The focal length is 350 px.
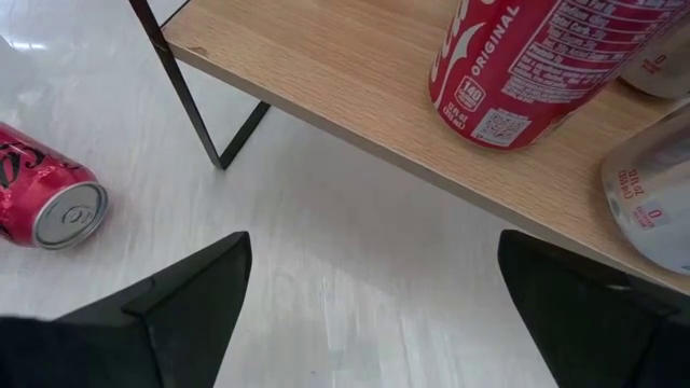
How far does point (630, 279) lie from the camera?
79mm

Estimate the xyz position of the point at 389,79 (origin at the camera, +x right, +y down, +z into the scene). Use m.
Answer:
(0.023, -0.059, 0.179)

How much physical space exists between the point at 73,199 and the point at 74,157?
0.083 meters

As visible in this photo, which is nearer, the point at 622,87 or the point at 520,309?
the point at 520,309

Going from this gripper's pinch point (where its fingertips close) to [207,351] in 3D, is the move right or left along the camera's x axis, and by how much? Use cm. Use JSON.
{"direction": "left", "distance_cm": 4.1}

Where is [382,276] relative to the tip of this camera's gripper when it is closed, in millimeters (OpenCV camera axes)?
(21, 50, 178)

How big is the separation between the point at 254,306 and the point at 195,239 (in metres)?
0.074

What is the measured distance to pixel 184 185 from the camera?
301mm

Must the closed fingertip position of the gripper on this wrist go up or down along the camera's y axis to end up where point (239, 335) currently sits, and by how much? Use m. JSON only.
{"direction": "down", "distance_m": 0.088}

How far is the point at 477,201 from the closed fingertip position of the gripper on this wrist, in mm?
77

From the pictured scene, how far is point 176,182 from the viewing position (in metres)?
0.301

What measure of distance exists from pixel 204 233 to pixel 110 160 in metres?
0.111

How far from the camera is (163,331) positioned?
0.199 feet

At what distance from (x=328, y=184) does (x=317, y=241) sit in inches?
2.13

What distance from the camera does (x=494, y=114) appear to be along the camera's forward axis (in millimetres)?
144

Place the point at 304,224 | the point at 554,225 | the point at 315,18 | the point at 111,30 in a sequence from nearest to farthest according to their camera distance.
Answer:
the point at 554,225
the point at 315,18
the point at 304,224
the point at 111,30

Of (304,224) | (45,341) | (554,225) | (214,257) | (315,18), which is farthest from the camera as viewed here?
(304,224)

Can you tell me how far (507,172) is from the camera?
0.164m

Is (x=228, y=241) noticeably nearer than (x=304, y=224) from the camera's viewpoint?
Yes

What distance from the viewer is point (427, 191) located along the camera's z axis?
1.059 ft

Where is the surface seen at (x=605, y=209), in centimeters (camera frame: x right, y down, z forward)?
(12.2, 0.7, 16.1)

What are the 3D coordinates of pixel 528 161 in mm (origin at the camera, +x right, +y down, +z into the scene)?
(90, -16, 168)

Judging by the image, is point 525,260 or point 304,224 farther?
point 304,224

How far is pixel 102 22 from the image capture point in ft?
1.192

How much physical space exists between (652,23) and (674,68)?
0.336 ft

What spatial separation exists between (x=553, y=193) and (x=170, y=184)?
28.5 cm

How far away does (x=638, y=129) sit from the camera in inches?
7.18
